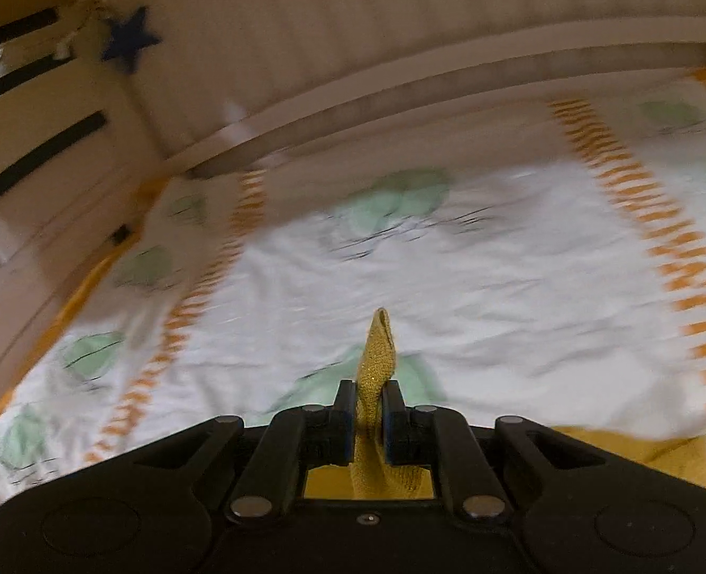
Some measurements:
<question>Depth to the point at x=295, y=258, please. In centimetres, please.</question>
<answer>73.1 centimetres</answer>
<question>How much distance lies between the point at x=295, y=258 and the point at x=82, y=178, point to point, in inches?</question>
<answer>32.3 inches</answer>
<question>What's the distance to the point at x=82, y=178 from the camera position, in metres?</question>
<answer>0.978 metres</answer>
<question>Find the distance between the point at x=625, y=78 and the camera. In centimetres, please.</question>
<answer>66.1 centimetres</answer>
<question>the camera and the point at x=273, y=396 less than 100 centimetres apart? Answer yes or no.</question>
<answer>yes</answer>
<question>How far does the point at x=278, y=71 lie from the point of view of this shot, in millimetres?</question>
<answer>982 millimetres</answer>
